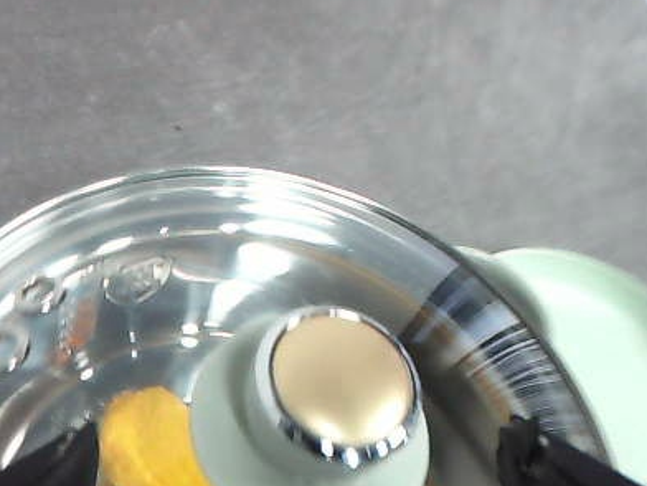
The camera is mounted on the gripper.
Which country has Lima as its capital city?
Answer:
Peru
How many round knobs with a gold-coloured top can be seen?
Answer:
Just one
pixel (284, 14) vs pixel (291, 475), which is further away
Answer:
pixel (284, 14)
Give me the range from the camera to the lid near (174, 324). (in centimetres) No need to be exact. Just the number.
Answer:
32
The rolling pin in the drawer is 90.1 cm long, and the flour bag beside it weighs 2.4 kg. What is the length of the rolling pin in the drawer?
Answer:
The rolling pin in the drawer is 90.1 cm long.
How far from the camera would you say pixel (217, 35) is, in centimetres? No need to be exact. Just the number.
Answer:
60
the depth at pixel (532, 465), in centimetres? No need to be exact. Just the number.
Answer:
11
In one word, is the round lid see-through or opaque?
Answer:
See-through
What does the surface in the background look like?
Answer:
A mottled grey surface
